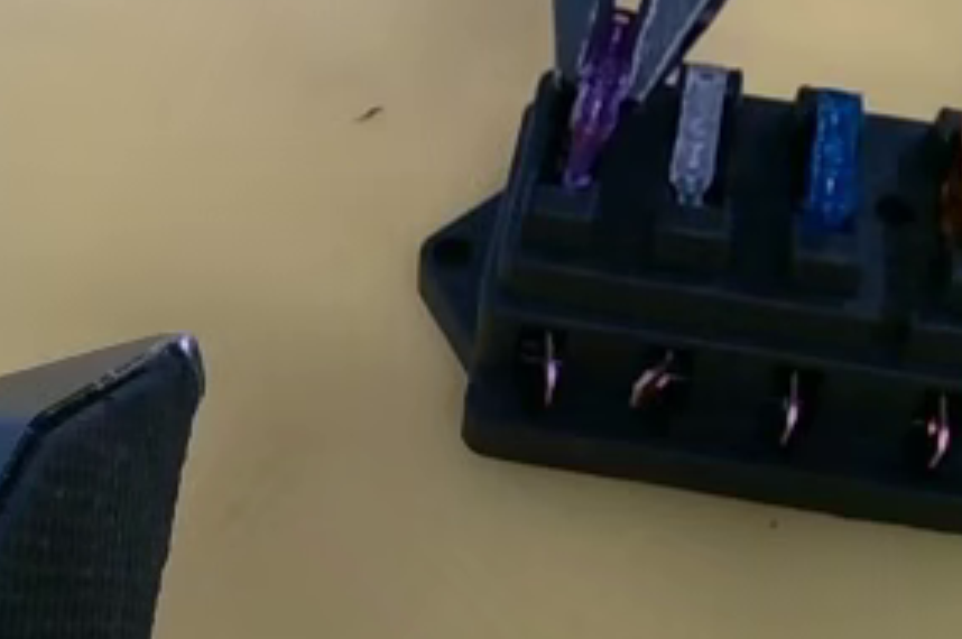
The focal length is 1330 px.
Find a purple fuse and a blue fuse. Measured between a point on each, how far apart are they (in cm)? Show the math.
Purple fuse: at (607, 65), depth ≈ 15.0 cm
Blue fuse: at (839, 116), depth ≈ 15.7 cm
Offset across the image ≈ 2.8 cm
Depth offset = 15.7 - 15.0 = 0.7 cm
Distance = √(offset across the image² + depth offset²) = √(2.8² + 0.7²) = 2.9 cm
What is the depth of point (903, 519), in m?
0.166
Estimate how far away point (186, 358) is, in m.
0.102
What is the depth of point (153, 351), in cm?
9.6
